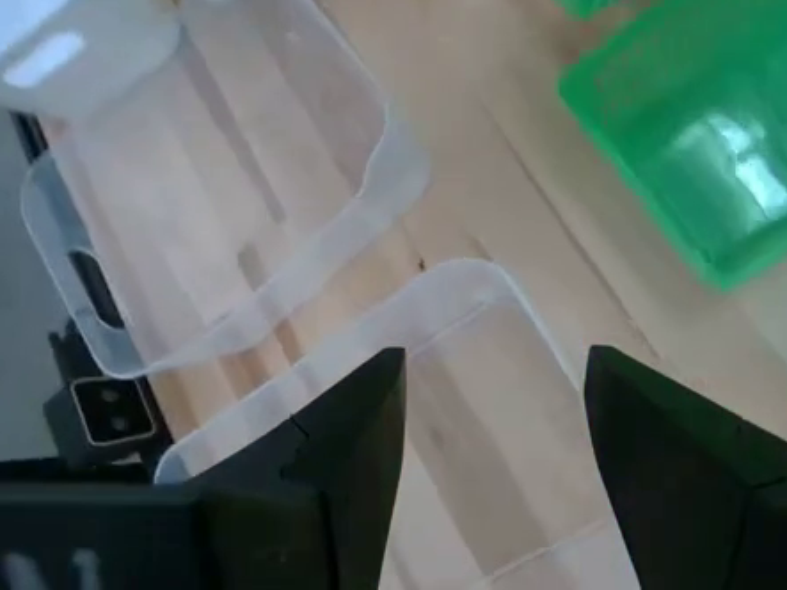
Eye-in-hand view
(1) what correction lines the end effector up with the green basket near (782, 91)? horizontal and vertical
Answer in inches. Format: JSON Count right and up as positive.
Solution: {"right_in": 5.8, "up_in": 1.6}
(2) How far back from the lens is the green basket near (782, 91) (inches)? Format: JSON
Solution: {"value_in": 10.7}
